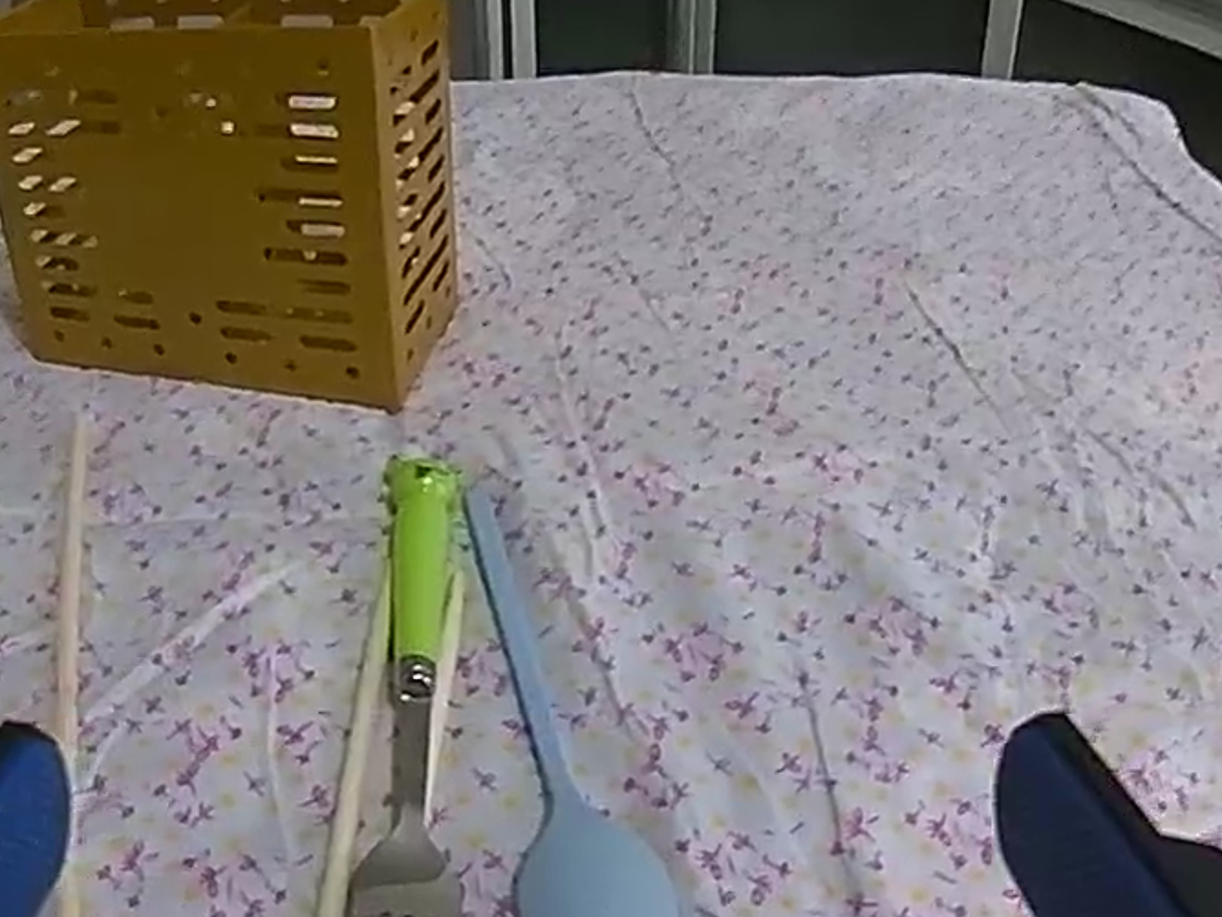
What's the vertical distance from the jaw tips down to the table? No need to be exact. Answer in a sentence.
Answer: The tips are 12 cm up.
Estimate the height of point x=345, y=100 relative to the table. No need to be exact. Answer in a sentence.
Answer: Its height is 10 cm.
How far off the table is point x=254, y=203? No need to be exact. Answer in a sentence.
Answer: Its height is 7 cm.
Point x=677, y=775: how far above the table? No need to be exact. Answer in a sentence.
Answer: Its height is 0 cm.
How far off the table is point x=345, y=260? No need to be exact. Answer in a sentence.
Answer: It's 5 cm up.
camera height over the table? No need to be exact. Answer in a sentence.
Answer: It's 22 cm up.
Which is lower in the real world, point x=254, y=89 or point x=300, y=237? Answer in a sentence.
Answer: Point x=300, y=237 is lower.
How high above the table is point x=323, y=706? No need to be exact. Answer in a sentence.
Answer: It's 0 cm up.
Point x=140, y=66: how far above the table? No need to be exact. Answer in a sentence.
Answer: It's 11 cm up.
